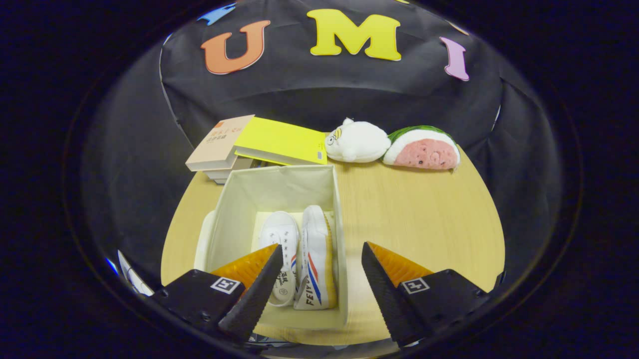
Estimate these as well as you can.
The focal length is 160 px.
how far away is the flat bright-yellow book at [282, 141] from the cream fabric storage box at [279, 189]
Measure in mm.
191 millimetres
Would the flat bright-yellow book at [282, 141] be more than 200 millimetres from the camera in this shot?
Yes
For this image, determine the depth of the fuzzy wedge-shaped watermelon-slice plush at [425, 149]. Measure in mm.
391 millimetres
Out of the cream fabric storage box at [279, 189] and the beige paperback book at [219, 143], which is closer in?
The cream fabric storage box
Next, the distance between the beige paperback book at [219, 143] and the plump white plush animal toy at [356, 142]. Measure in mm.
393 millimetres
